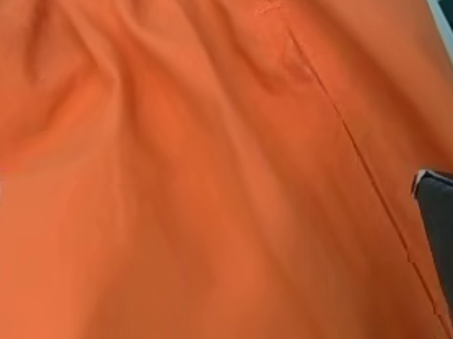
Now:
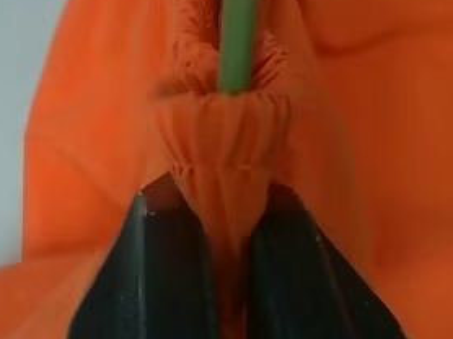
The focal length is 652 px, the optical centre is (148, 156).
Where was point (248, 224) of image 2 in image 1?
moved
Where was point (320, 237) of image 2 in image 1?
on the gripper
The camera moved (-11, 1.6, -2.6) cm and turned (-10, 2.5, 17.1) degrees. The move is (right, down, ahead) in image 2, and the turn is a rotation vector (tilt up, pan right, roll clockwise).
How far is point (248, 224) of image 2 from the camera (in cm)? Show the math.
Same point in image 1: it moved, so can't triangulate
Depth ~ 7.2 cm
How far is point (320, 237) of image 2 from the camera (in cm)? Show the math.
Same point in image 1: it moves with the camera, so can't triangulate
Depth ~ 7.2 cm
